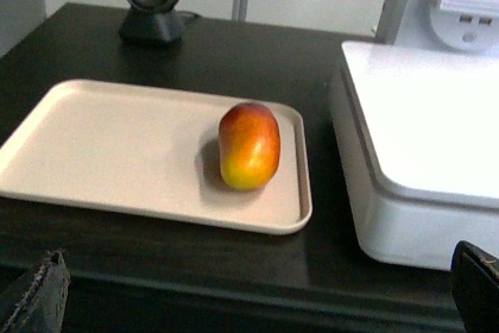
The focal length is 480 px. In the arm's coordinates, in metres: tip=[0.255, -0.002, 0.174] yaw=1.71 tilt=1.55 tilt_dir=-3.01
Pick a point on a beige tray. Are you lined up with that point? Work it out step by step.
Beige tray: at (130, 149)
Spot straight below the gripper: below the image
Error right in the image ≈ -0.074 m
Error up in the image ≈ 0.353 m
Image right, in the arm's axes = (cos(yaw), sin(yaw)) = (cos(1.71), sin(1.71)) = (-0.139, 0.990)
Image up, in the arm's axes = (-sin(yaw), cos(yaw)) = (-0.990, -0.139)
Move = error right × image right + error up × image up = -0.074 × (-0.139, 0.990) + 0.353 × (-0.990, -0.139) = (-0.339, -0.122) m
Goal = tip + move = (0.255, -0.002) + (-0.339, -0.122) = (-0.084, -0.124) m
Length of the move = √((-0.339)² + (-0.122)²) = 0.360 m
Lined up (within 0.02 m)? 0.360 ≥ 0.02, so no
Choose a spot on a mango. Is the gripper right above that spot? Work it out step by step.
Mango: at (248, 131)
Spot straight below the gripper: below the image
Error right in the image ≈ 0.041 m
Error up in the image ≈ 0.314 m
Image right, in the arm's axes = (cos(yaw), sin(yaw)) = (cos(1.71), sin(1.71)) = (-0.139, 0.990)
Image up, in the arm's axes = (-sin(yaw), cos(yaw)) = (-0.990, -0.139)
Move = error right × image right + error up × image up = 0.041 × (-0.139, 0.990) + 0.314 × (-0.990, -0.139) = (-0.317, -0.003) m
Goal = tip + move = (0.255, -0.002) + (-0.317, -0.003) = (-0.062, -0.005) m
Length of the move = √((-0.317)² + (-0.003)²) = 0.317 m
Lined up (within 0.02 m)? 0.317 ≥ 0.02, so no
